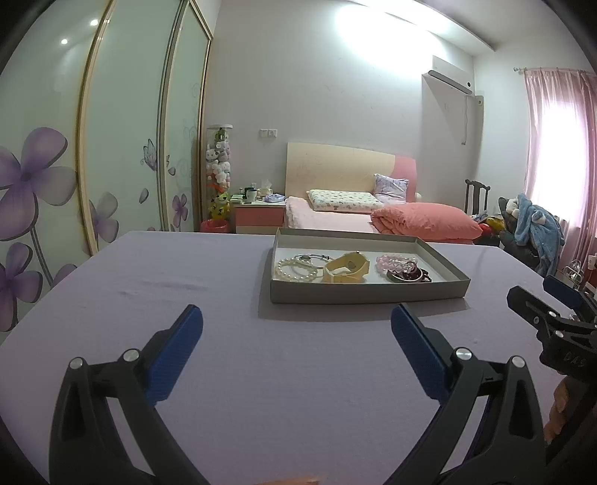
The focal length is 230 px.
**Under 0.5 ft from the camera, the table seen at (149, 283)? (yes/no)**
no

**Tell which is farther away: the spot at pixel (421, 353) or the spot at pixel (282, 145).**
the spot at pixel (282, 145)

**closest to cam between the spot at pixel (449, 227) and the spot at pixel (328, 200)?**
the spot at pixel (449, 227)

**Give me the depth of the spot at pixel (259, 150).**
7.0 ft

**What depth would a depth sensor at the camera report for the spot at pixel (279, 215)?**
6.7 ft

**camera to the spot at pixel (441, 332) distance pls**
0.8 ft

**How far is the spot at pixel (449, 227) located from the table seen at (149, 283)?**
5.0 ft

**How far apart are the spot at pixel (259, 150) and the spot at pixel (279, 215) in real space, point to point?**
2.3 ft

